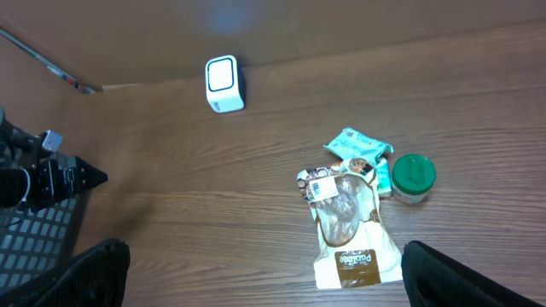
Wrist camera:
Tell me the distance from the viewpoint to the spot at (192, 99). About 0.819 m.
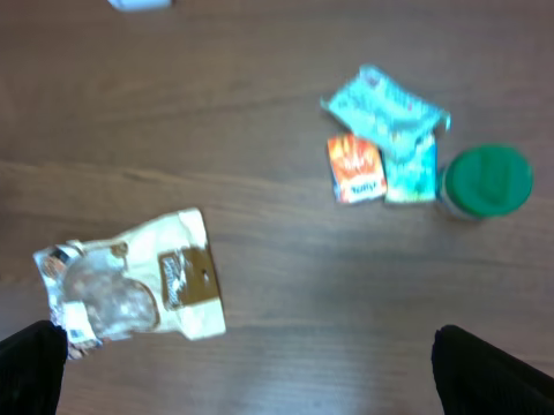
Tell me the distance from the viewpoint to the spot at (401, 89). About 0.402 m.
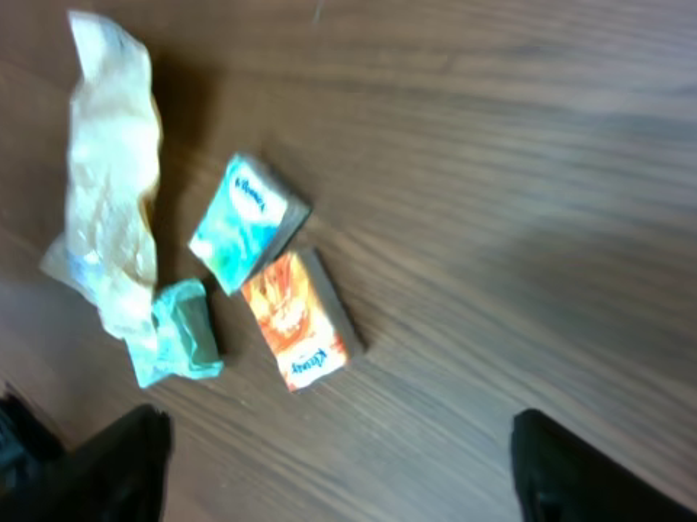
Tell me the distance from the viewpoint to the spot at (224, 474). About 0.379 m.
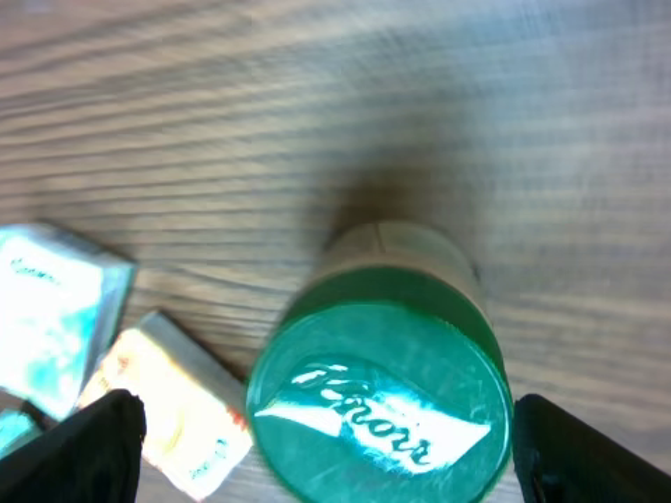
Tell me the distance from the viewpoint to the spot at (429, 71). About 0.164 m.
